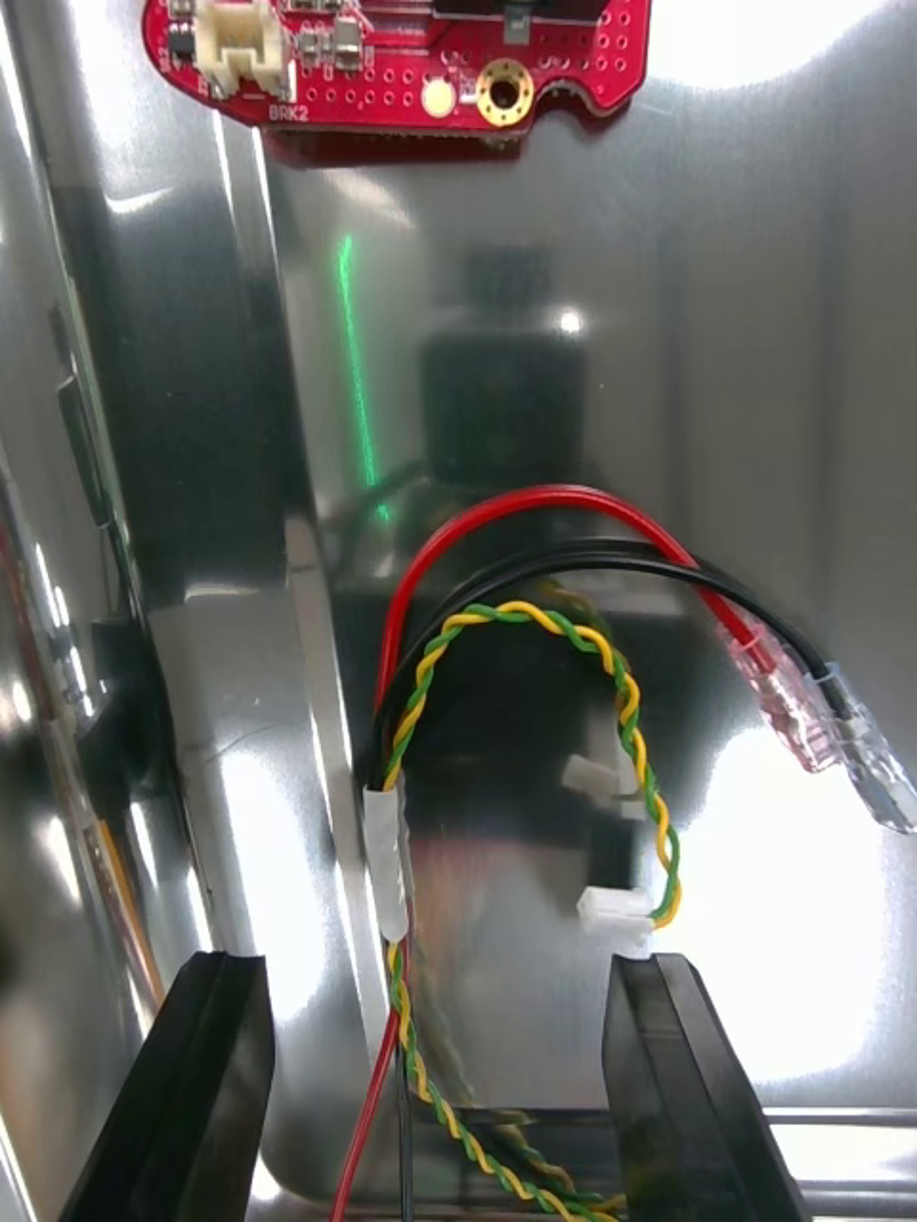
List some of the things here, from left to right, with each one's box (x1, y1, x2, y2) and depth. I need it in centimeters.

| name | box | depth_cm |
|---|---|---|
| red circuit board | [143, 0, 650, 139] | 7.7 |
| red wire | [331, 938, 409, 1222] | 12.9 |
| black wire | [369, 538, 848, 787] | 9.8 |
| red wire | [374, 485, 774, 708] | 9.7 |
| yellow green twisted cable | [384, 600, 682, 928] | 10.2 |
| yellow green twisted cable | [388, 943, 619, 1222] | 13.3 |
| black wire | [395, 1043, 415, 1222] | 13.2 |

